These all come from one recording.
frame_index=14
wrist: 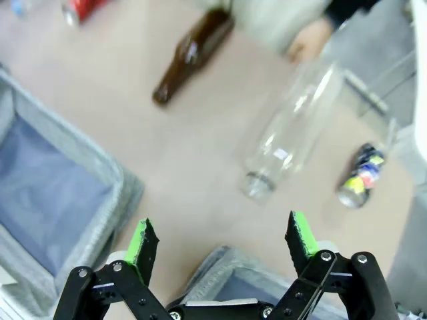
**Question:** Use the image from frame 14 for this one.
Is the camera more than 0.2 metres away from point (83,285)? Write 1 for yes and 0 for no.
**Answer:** 0

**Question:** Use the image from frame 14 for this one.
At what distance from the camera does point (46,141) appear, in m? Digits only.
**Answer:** 0.301

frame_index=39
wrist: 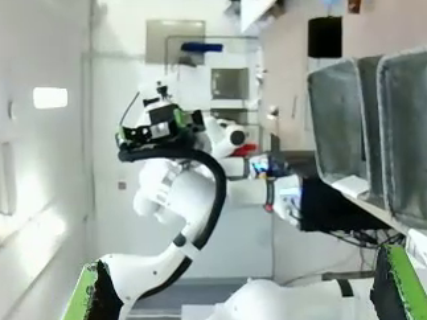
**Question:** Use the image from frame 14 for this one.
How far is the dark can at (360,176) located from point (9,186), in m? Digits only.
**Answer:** 0.543

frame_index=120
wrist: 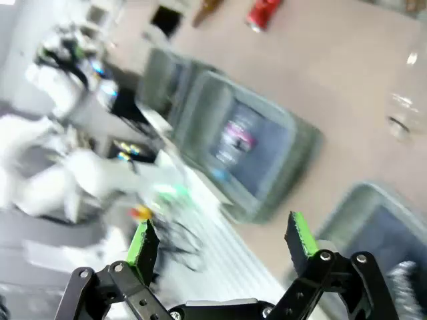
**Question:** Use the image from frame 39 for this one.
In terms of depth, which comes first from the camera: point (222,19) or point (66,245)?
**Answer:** point (66,245)

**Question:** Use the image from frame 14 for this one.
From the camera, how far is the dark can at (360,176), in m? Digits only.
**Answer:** 0.330

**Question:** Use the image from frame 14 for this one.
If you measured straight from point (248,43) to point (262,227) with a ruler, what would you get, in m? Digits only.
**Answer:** 0.311

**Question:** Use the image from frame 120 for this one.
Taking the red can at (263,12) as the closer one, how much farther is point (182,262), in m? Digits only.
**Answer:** 0.366

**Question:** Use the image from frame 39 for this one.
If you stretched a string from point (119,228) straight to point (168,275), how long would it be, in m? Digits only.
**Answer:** 5.145

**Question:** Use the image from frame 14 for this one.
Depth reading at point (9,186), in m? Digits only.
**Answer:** 0.277

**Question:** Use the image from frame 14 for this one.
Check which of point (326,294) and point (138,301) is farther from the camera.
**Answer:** point (326,294)

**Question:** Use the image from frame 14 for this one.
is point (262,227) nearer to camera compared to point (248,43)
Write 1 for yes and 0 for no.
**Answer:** 1

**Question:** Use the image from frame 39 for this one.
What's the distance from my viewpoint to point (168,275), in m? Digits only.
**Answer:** 0.941

